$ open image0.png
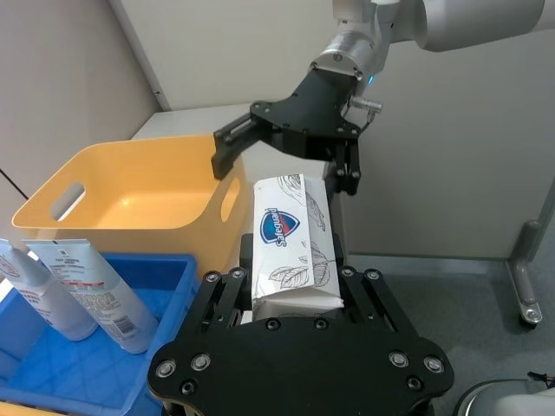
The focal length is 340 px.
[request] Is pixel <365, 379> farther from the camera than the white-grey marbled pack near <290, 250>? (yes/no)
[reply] no
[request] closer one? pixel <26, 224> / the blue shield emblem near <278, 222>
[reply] the blue shield emblem near <278, 222>
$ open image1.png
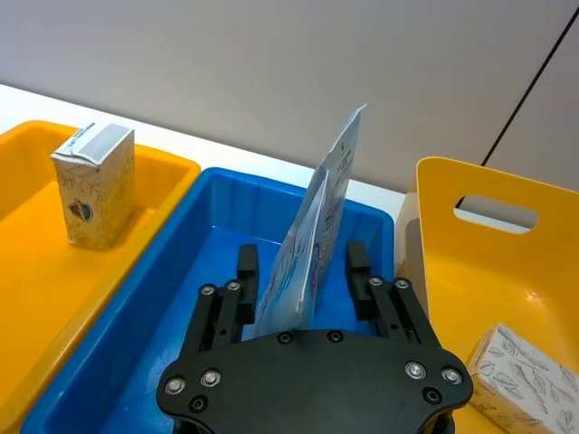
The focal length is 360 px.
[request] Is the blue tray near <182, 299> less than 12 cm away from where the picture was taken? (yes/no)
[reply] no
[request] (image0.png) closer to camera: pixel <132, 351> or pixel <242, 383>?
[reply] pixel <242, 383>
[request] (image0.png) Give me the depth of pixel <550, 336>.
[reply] 97.1 cm
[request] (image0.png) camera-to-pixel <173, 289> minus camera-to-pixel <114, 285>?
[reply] 13.2 cm
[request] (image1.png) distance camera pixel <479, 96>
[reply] 40.1 cm
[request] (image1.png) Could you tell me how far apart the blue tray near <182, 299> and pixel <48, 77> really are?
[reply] 41.7 cm
